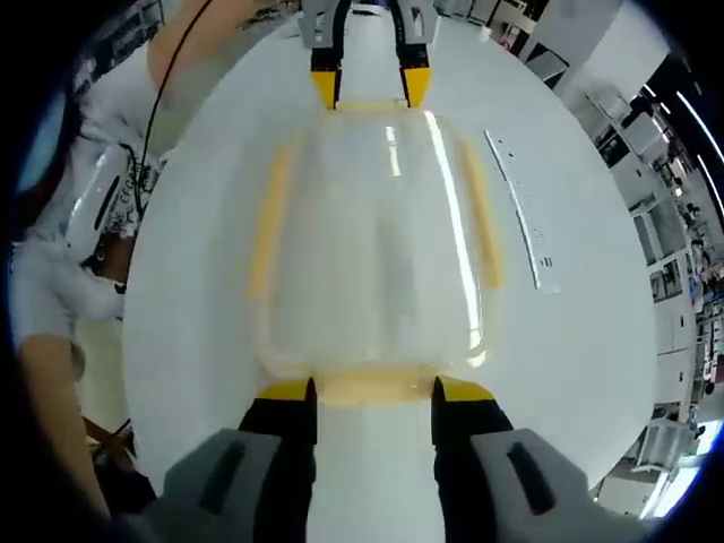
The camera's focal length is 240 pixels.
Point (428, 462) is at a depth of 20 cm.
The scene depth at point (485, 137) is 35 cm.
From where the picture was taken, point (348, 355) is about 19 cm away.
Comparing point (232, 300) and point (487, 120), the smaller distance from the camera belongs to point (232, 300).
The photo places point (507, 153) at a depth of 35 cm.
